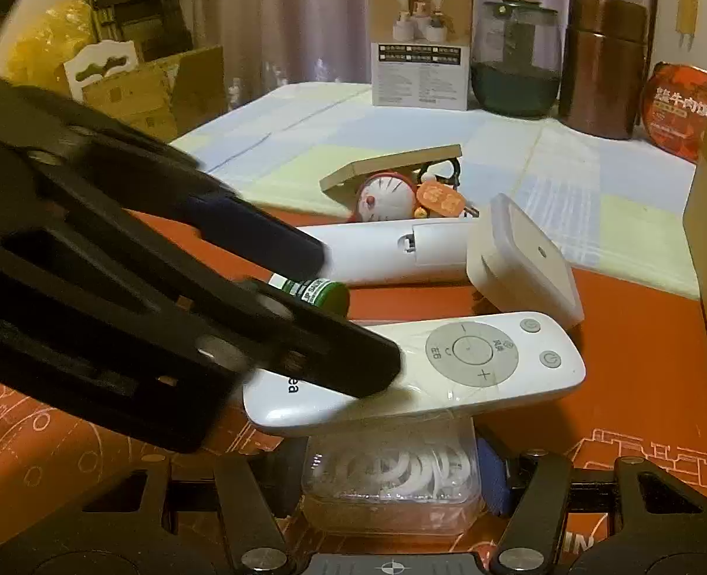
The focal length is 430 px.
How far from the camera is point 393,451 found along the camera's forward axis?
11.8 centimetres

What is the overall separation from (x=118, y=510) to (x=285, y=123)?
0.534 meters

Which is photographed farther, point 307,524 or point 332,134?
point 332,134

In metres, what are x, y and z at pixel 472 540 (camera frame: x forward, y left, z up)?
(0.116, -0.036, -0.078)

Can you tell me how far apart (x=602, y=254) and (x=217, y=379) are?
0.912 ft

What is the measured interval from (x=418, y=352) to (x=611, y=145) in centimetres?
48.3

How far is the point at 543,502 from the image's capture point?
6.7 centimetres

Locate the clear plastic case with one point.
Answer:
[393,479]

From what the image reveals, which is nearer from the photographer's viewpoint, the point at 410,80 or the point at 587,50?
the point at 587,50

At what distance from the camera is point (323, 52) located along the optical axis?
148.0 cm

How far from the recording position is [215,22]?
5.090 ft

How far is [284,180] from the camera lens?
1.271ft

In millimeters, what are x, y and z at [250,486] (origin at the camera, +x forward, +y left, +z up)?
(77, 20, -38)

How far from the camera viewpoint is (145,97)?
1032 millimetres

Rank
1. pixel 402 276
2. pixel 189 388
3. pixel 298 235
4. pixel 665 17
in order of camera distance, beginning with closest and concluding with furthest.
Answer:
pixel 189 388 → pixel 298 235 → pixel 402 276 → pixel 665 17

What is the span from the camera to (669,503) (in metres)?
0.059

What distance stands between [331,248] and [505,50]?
413 mm

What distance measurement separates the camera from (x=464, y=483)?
0.353 ft
